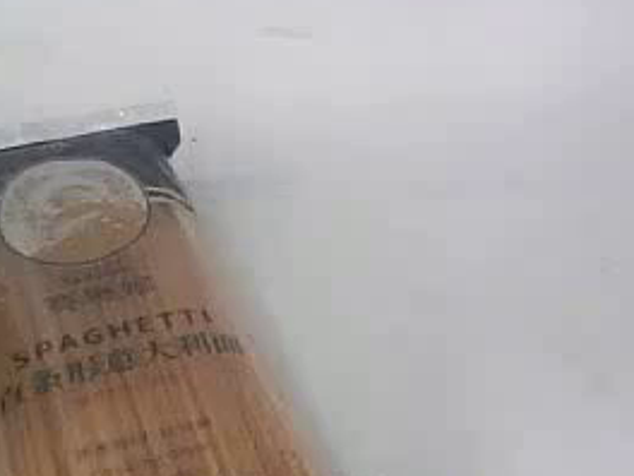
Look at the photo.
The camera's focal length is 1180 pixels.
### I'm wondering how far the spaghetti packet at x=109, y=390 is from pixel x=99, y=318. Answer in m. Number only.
0.034

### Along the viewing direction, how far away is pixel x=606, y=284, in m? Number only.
0.431

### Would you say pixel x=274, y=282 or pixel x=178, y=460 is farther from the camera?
pixel x=274, y=282

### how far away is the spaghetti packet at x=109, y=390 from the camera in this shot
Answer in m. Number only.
0.346

